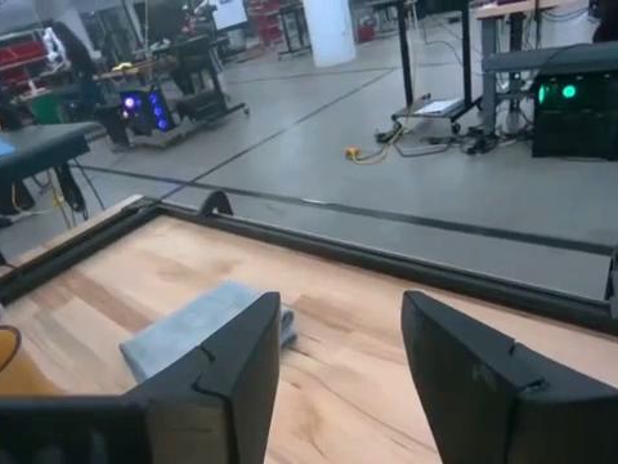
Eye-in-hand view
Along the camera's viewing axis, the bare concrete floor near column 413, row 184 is 2634 millimetres out.
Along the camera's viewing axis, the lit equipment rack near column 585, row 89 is 2279 millimetres out.
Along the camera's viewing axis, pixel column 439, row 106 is 3332 millimetres out.
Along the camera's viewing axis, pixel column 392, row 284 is 496 millimetres out.
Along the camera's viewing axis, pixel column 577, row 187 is 2241 millimetres out.
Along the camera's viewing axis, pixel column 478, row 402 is 69 millimetres out.
